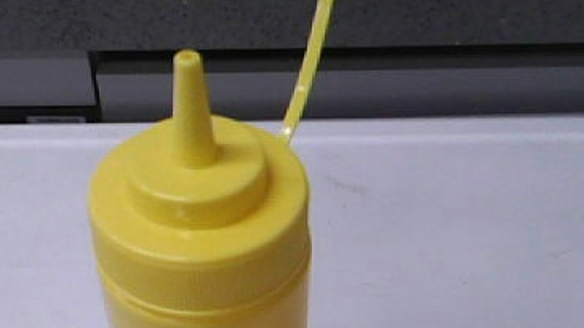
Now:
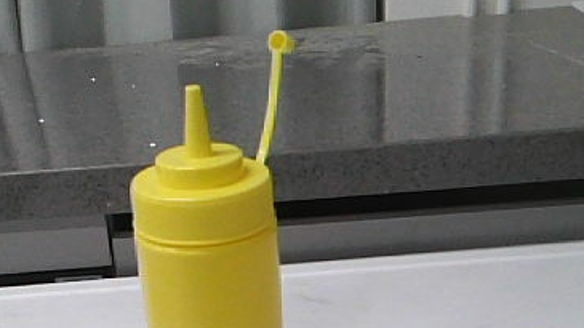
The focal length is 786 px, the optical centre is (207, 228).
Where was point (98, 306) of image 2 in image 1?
[78, 168]
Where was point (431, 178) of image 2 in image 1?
[521, 28]
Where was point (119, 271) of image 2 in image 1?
[105, 114]
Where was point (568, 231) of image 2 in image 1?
out of view
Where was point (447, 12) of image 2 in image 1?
out of view
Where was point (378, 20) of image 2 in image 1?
out of view
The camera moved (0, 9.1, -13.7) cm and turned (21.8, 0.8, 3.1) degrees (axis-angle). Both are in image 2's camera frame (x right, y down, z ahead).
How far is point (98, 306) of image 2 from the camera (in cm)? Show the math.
Match in image 1: (78, 168)
Lens distortion: small
With the camera's turn undone = (78, 168) rotated by (-21.8, -0.8, -3.1) degrees = (65, 483)
Parallax in y = 483 - 306 = 177 px
Pixels from centre = 483 - 228 = 255 px
Depth = (focal length · move down - pixels from centre · move ahead) / parallax = (786 · 9.1 - 255 · (-13.7)) / 177 = (7152.6 - (-3493.5)) / 177 = 10646.1 / 177 = 60.1 cm
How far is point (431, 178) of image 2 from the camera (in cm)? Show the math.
Match in image 1: (521, 28)
Lens distortion: small
With the camera's turn undone = (521, 28) rotated by (-21.8, -0.8, -3.1) degrees = (497, 316)
Parallax in y = 316 - 178 = 138 px
Pixels from centre = 316 - 228 = 88 px
Depth = (focal length · move down - pixels from centre · move ahead) / parallax = (786 · 9.1 - 88 · (-13.7)) / 138 = (7152.6 - (-1205.6)) / 138 = 8358.2 / 138 = 60.6 cm
